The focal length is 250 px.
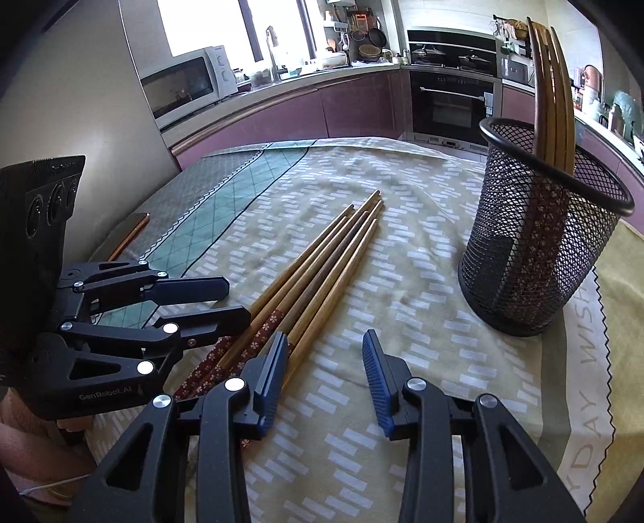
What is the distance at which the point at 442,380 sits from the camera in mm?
107

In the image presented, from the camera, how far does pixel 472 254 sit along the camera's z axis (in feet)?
0.41

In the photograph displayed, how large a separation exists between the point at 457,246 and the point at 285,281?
0.12 meters

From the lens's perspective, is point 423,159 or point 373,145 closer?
point 423,159

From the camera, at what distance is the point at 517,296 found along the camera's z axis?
99mm

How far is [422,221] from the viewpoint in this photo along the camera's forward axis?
18.3 cm

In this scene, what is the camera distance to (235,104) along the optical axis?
566mm

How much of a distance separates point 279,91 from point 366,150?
2.247ft

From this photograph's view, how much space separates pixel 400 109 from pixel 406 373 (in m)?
2.39

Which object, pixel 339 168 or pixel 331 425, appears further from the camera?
pixel 339 168

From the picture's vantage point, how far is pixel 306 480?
3.42 inches

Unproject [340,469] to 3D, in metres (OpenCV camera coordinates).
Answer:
(0.008, 0.088, 0.089)

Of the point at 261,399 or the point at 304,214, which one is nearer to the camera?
the point at 261,399

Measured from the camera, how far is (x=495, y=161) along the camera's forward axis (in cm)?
8.1

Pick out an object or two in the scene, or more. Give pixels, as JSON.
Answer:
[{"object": "black mesh holder", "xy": [535, 241]}]

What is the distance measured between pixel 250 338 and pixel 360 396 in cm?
7.0

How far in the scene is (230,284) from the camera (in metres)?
0.18

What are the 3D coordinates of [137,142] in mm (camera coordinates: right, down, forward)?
(-366, -268, 326)
